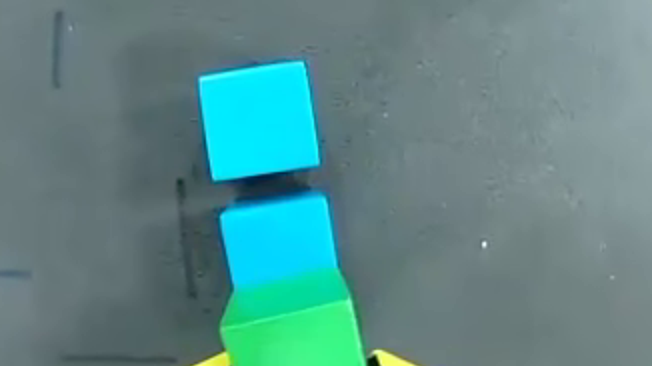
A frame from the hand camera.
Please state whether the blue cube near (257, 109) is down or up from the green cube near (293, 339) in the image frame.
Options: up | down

up

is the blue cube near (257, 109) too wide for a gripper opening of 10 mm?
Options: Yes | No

Yes

